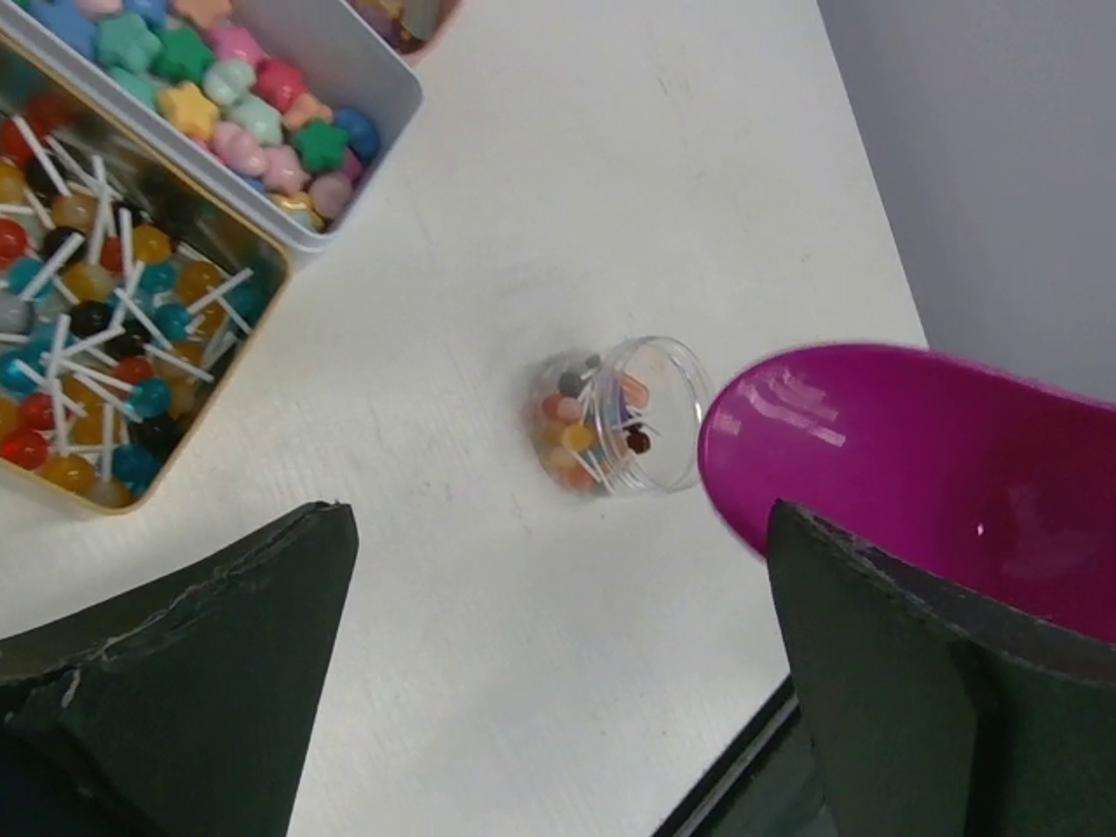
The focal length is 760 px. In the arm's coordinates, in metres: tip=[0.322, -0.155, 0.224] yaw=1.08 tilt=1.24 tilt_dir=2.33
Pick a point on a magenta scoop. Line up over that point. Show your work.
Magenta scoop: pixel (1022, 487)
Spot straight below the gripper: (204, 558)
Offset right in the picture ≈ 0.091 m
Offset up in the picture ≈ 0.010 m
Picture right, in the arm's axes = (cos(yaw), sin(yaw)) = (cos(1.08), sin(1.08)) = (0.471, 0.882)
Picture up, in the arm's axes = (-sin(yaw), cos(yaw)) = (-0.882, 0.471)
Move = offset right * picture right + offset up * picture up = 0.091 * (0.471, 0.882) + 0.010 * (-0.882, 0.471) = (0.034, 0.085) m
New position = tip + move = (0.322, -0.155) + (0.034, 0.085) = (0.356, -0.070) m
Length of the move = sqrt(0.034^2 + 0.085^2) = 0.092 m
Already lined up (within 0.02 m)? 0.092 >= 0.02, so no
